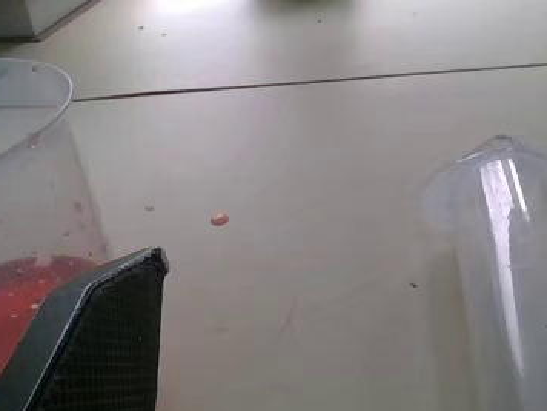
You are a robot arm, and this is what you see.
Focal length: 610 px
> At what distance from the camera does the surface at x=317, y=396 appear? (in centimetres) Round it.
17 centimetres.
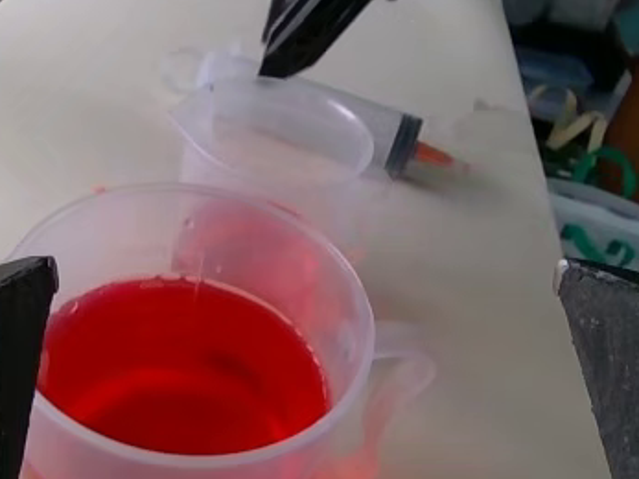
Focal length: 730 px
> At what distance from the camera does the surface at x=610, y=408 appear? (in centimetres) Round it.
9 centimetres.
